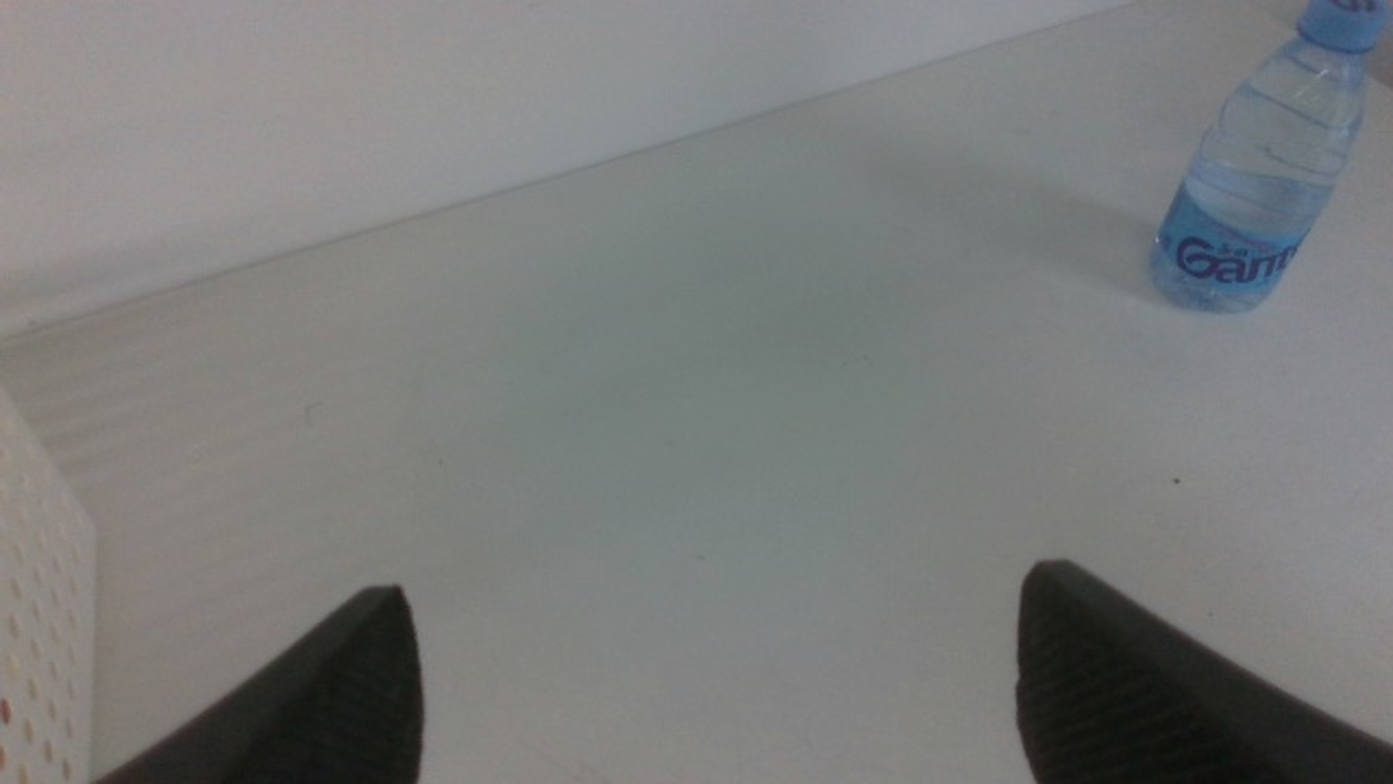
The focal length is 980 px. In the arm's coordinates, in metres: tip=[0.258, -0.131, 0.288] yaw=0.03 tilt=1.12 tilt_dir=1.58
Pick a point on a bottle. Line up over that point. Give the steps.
Bottle: at (1274, 149)
Where the gripper would land: below the picture
Offset right in the picture ≈ 0.266 m
Offset up in the picture ≈ 0.323 m
Picture right, in the arm's axes = (cos(yaw), sin(yaw)) = (cos(0.03), sin(0.03)) = (1.000, 0.030)
Picture up, in the arm's axes = (-sin(yaw), cos(yaw)) = (-0.030, 1.000)
Move = offset right * picture right + offset up * picture up = 0.266 * (1.000, 0.030) + 0.323 * (-0.030, 1.000) = (0.256, 0.331) m
New position = tip + move = (0.258, -0.131) + (0.256, 0.331) = (0.514, 0.200) m
Length of the move = sqrt(0.256^2 + 0.331^2) = 0.418 m
Lined up before the move (within 0.02 m)? 0.418 >= 0.02, so no
